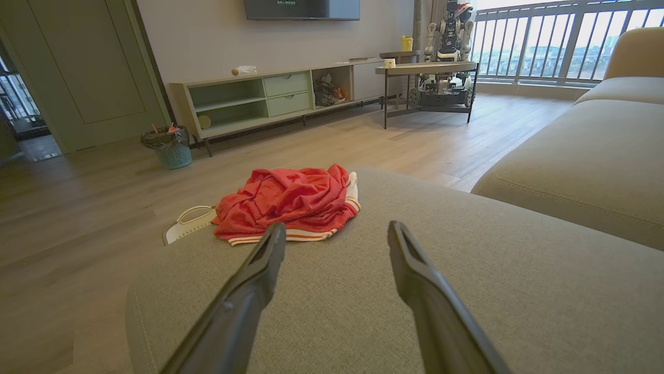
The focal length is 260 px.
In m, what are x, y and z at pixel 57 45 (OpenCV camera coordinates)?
(-1.947, -0.998, 1.690)

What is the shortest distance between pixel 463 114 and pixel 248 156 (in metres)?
1.808

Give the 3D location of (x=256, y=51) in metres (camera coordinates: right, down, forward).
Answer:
(-0.603, -1.074, 2.037)

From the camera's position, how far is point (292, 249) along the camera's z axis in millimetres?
318

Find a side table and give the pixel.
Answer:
(430, 69)

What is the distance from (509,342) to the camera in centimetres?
19.0

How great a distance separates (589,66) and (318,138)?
2705mm

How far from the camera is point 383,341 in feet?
0.676

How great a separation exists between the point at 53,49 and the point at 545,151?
2841mm

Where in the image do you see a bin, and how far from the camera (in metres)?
(168, 148), 1.537 metres

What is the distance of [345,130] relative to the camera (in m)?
2.138

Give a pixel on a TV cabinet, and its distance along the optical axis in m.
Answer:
(270,98), 1.916 m

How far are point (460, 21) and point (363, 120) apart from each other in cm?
122.7

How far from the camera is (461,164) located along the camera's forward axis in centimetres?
135.7

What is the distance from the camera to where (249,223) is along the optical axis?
14.24 inches

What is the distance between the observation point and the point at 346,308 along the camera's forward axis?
0.237 m

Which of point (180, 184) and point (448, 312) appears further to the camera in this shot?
point (180, 184)

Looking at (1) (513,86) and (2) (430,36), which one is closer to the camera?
(2) (430,36)

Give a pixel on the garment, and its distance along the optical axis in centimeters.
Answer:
(291, 200), 34.9 centimeters

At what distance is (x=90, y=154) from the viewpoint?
7.153 ft
